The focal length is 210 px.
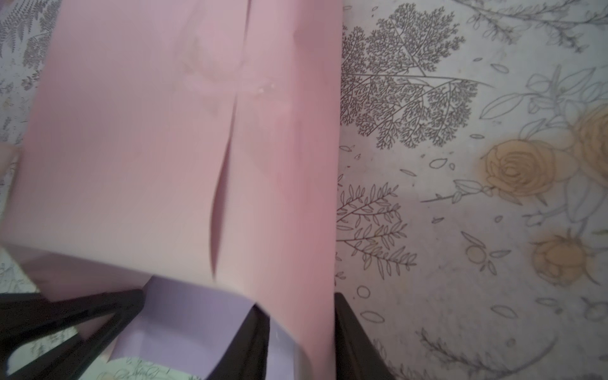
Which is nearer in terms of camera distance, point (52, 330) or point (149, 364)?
point (52, 330)

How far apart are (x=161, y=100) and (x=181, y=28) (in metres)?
0.035

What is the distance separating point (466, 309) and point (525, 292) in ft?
0.080

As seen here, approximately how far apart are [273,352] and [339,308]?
53mm

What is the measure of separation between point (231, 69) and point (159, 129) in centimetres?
3.6

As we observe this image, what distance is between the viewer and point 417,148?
118mm

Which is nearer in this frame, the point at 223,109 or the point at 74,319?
the point at 223,109

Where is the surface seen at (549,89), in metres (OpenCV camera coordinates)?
(0.123, -0.044, 0.105)

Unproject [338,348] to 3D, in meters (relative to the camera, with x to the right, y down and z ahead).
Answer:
(0.014, 0.056, 0.078)

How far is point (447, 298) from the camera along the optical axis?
0.331 feet

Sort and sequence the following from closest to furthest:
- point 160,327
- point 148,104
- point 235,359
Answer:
point 235,359 → point 148,104 → point 160,327

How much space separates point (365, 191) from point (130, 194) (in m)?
0.109

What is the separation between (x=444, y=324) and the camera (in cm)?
9.9

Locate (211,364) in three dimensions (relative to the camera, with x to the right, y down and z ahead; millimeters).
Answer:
(-55, 103, 130)

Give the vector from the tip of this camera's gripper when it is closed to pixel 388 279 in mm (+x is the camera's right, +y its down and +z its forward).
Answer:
(46, -5, 15)

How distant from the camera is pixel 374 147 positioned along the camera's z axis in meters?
0.125

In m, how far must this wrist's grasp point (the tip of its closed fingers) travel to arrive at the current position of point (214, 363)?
0.081

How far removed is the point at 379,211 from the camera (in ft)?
0.386

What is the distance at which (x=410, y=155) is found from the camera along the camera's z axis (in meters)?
0.119

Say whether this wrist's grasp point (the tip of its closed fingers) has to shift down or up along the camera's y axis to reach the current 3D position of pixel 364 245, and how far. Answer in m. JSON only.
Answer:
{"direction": "up", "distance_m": 0.019}

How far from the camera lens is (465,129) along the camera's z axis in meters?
0.113

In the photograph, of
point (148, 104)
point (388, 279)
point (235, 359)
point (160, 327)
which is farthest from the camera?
point (160, 327)

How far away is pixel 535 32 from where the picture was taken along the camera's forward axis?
0.112m

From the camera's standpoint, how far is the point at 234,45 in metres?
0.087

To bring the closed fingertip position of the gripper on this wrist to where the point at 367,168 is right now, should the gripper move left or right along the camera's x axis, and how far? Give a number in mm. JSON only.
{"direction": "right", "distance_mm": 40}

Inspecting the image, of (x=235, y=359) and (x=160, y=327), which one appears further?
(x=160, y=327)

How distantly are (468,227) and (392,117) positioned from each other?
0.067 metres
